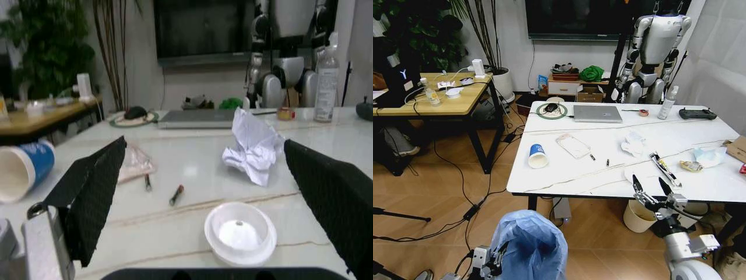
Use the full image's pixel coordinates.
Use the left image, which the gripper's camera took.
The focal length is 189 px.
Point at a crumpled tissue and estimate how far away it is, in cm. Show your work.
Pixel: (254, 146)
Opposite edges: (240, 171), (263, 121)
Size in the image = √((263 - 240)² + (171 - 121)²) = 55 px
True size ≈ 11.9 cm
Depth = focal length × true size / size in the image = 189 × 11.9 / 55 = 40.9 cm
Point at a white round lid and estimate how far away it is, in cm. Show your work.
Pixel: (240, 233)
Opposite edges: (205, 234), (276, 234)
Size in the image = 276 - 205 = 71 px
True size ≈ 9.5 cm
Depth = focal length × true size / size in the image = 189 × 9.5 / 71 = 25.3 cm
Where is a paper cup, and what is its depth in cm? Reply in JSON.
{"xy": [23, 169], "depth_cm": 38.9}
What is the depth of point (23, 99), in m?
2.345
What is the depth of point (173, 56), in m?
2.349
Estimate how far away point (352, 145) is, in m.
0.480
